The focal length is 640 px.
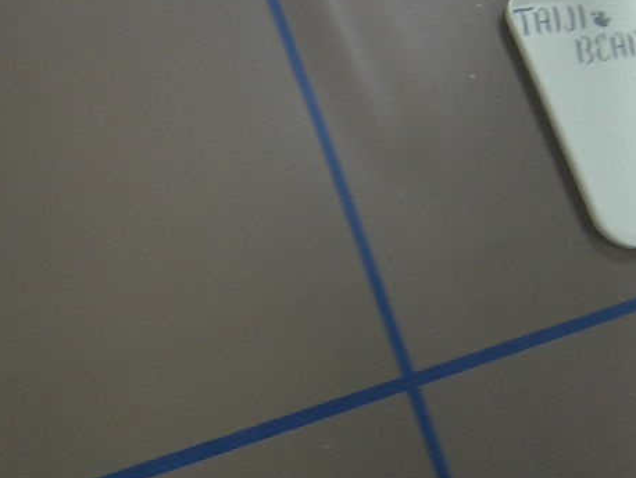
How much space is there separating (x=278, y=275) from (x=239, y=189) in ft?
0.24

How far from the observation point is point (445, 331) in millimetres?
486

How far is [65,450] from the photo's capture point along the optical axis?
39.4 cm

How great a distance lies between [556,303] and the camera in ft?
1.70

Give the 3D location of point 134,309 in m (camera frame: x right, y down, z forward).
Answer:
(-0.125, 0.048, 0.435)

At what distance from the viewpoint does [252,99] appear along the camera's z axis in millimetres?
517

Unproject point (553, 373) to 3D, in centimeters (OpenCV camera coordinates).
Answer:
(17.5, 10.0, 49.5)

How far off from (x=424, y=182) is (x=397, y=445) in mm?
206

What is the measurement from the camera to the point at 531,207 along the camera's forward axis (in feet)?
1.79

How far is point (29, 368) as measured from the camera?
405 mm

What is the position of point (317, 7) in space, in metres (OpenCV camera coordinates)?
(-0.001, -0.205, 0.565)

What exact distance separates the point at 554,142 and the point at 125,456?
1.416 feet

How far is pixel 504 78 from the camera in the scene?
58.9 cm

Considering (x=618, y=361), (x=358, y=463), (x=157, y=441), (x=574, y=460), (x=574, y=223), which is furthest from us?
(x=574, y=223)

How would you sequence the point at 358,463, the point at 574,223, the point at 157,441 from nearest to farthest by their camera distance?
1. the point at 157,441
2. the point at 358,463
3. the point at 574,223

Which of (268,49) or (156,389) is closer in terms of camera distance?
(156,389)

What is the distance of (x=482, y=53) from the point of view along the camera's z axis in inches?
23.35

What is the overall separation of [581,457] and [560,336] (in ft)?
0.29

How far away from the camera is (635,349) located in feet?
1.71

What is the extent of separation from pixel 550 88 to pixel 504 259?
0.18 metres

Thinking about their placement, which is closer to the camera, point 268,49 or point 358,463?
point 358,463

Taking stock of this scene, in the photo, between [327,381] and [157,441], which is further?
[327,381]

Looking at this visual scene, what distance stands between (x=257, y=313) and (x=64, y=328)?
130 millimetres
